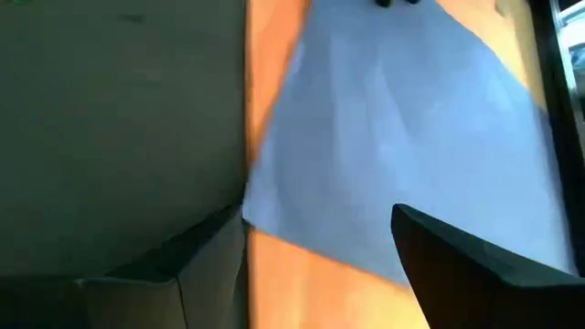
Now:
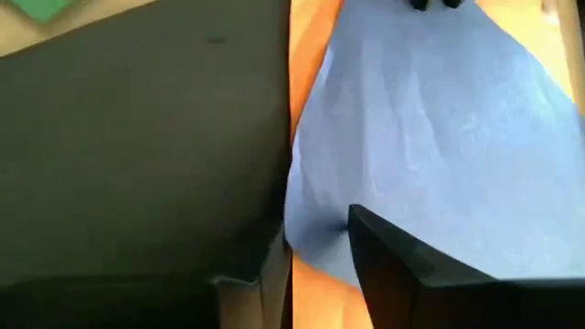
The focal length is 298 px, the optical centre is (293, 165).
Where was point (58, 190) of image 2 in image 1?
out of view
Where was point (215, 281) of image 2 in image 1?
on the gripper
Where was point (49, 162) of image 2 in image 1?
out of view
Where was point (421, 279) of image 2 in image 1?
on the gripper
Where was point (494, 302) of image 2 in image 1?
on the gripper
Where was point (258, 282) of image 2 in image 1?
on the gripper
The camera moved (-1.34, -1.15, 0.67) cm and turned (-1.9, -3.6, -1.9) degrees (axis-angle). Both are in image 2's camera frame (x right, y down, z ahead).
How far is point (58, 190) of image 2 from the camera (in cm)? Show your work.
Match in image 1: out of view, so can't triangulate
Depth by eye ≈ 7.6 cm
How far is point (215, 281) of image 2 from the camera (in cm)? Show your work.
Match in image 1: it moves with the camera, so can't triangulate
Depth by eye ≈ 3.4 cm
